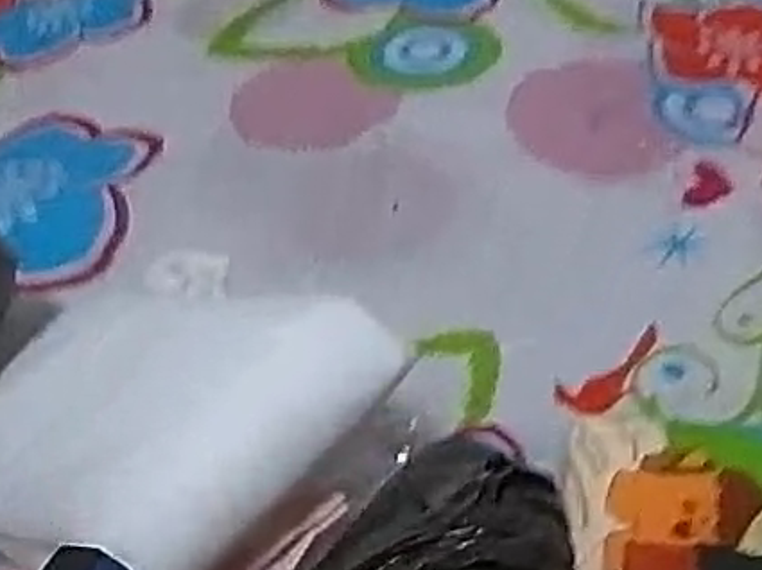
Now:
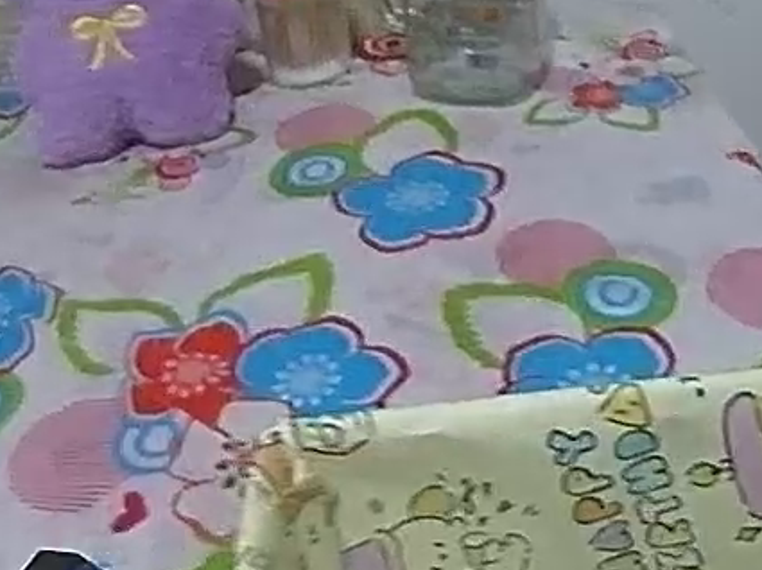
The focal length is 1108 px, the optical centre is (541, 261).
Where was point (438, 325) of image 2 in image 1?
out of view
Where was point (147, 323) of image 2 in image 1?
out of view
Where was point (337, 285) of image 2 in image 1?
out of view
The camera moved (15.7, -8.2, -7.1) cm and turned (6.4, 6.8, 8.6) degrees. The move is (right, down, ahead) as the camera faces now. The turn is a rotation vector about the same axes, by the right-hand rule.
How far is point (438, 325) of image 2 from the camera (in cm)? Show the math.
Same point in image 1: out of view, so can't triangulate
Depth by eye ≈ 46.1 cm
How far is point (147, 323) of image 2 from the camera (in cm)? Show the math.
Same point in image 1: out of view, so can't triangulate
Depth by eye ≈ 47.1 cm
